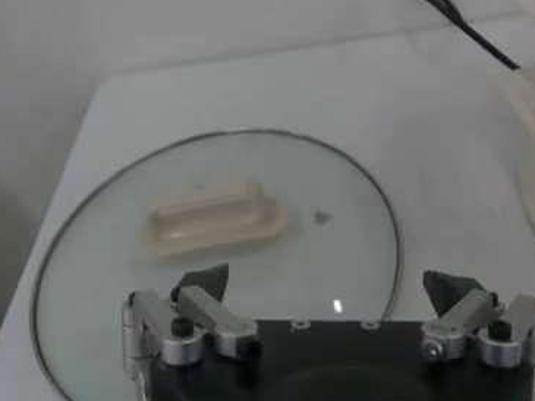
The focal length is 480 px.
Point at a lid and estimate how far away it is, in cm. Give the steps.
Position in the image: (314, 272)
Edge pixels: (34, 342), (375, 186)
Size in pixels = sqrt((375 - 34)^2 + (342 - 186)^2) = 375 px
Physical size ≈ 27.8 cm
Distance = focal length * physical size / size in pixels = 480 * 27.8 / 375 = 35.6 cm
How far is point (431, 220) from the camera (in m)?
0.379
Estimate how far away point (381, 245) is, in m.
0.361
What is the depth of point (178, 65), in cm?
58.8
